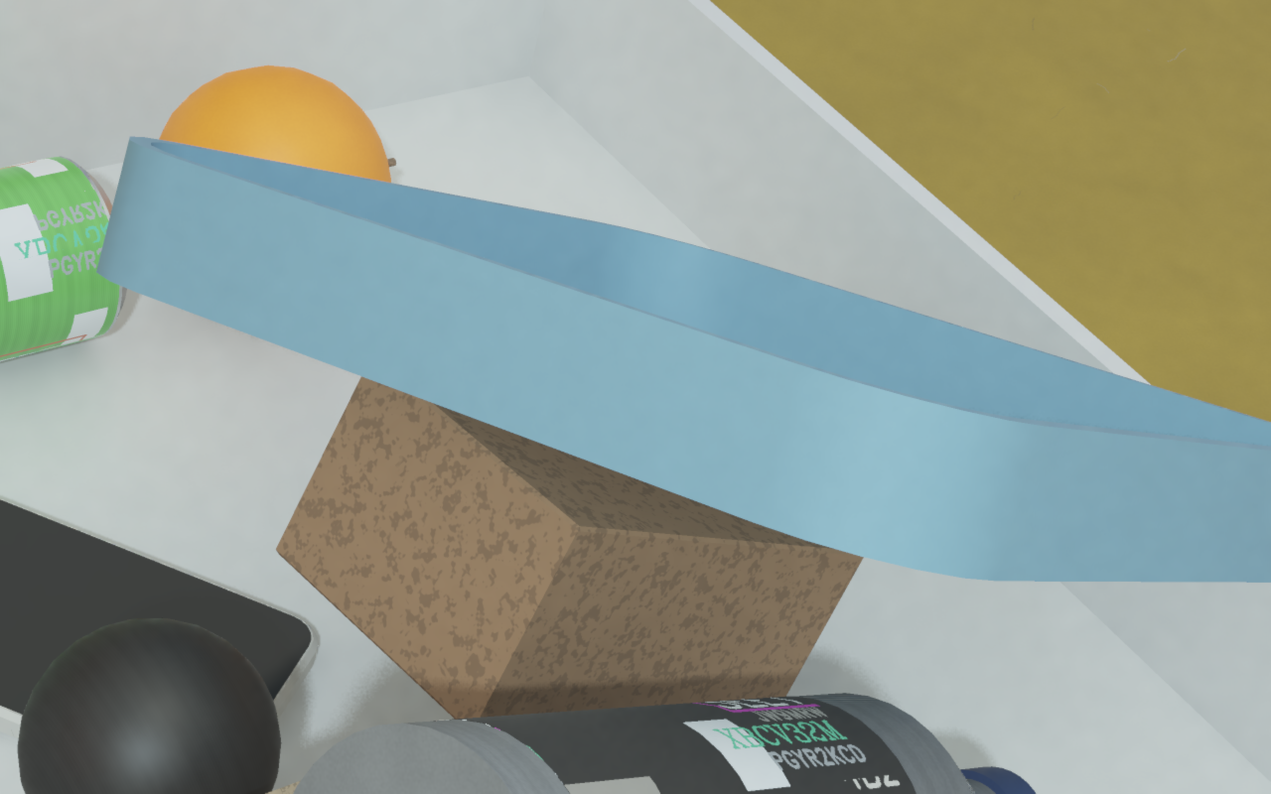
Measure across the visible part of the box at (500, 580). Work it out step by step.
True size ≈ 13.0 cm
Edge pixels: (296, 507), (791, 685)
Size in pixels = sqrt((791 - 296)^2 + (685 - 507)^2) = 526 px
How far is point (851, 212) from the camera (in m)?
0.868
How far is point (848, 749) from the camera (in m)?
0.581
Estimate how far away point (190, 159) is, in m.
0.668
